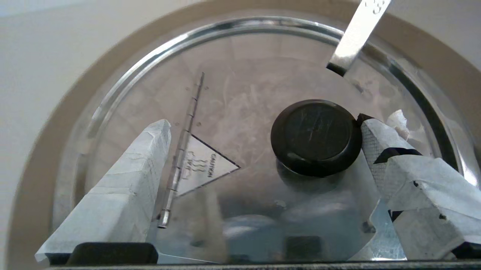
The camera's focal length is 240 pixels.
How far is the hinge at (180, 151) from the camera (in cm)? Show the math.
Actual span ≈ 10.7 cm
Endpoints: (161, 227), (200, 78)
Span in the image = √((200 - 161)² + (227 - 78)²) = 154 px
Distance from the camera = focal length · actual span / span in the image = 240 · 10.7 / 154 = 16.7 cm
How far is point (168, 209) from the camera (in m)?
0.141
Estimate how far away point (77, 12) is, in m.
0.229
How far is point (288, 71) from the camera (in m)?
0.179
